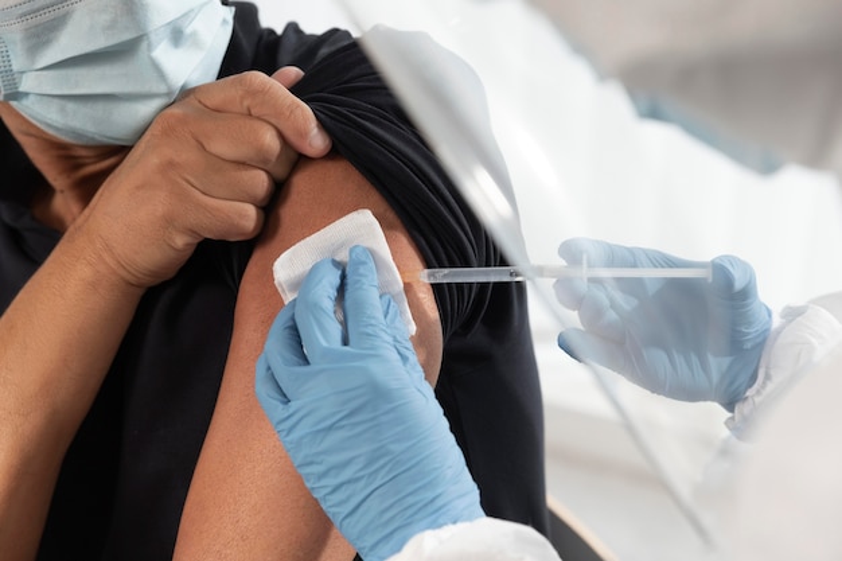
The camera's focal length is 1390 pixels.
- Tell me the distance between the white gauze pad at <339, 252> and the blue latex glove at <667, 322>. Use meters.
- 0.250 m.
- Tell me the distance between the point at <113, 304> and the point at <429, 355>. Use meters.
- 0.200 m.
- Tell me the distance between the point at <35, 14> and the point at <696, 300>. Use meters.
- 0.448 m.
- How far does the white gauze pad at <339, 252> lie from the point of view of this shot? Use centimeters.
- 77.1 cm.
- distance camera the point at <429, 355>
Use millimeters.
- 794 mm.
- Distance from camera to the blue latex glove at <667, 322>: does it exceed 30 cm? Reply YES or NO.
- YES.
